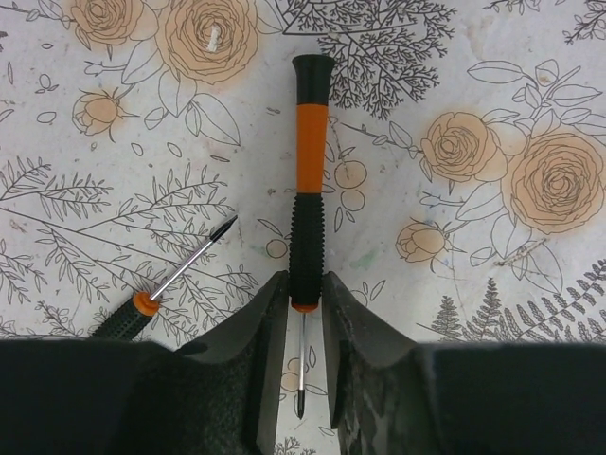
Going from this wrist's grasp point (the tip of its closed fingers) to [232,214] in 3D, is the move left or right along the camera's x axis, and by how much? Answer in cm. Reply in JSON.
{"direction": "left", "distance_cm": 2.9}

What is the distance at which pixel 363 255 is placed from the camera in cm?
15.0

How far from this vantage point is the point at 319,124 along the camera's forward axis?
0.13 m

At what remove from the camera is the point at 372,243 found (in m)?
0.15

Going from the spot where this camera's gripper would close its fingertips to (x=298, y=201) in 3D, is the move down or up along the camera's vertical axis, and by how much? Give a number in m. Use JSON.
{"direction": "up", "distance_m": 0.030}

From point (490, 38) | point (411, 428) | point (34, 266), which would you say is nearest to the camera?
point (411, 428)

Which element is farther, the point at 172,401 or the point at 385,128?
the point at 385,128

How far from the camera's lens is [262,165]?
0.483 ft

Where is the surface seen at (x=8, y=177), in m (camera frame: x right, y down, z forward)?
(-0.125, -0.023, 0.153)

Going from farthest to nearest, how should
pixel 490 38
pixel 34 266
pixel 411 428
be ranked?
pixel 34 266
pixel 490 38
pixel 411 428

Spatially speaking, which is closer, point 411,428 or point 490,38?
point 411,428

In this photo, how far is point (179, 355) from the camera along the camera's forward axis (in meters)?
0.03

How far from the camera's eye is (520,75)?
0.14 metres

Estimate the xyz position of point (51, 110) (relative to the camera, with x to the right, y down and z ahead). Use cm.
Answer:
(-10.3, -4.9, 14.8)

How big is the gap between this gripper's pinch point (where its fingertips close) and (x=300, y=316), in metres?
0.02

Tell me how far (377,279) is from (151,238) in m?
0.10

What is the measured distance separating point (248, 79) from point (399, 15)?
6.1 centimetres

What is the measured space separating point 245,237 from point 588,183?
13.6cm

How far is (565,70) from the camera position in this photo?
0.14 m

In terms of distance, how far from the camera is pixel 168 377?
0.03 metres

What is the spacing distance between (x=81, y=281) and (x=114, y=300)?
1.6 cm

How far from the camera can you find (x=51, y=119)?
14.9 cm

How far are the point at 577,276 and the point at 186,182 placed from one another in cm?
16.2

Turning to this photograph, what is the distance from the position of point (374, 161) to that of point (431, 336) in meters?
0.08

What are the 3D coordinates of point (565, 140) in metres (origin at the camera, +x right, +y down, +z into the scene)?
(0.099, -0.035, 0.140)

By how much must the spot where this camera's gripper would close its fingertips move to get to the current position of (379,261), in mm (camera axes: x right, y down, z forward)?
(30, -7, 1)

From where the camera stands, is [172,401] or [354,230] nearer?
[172,401]
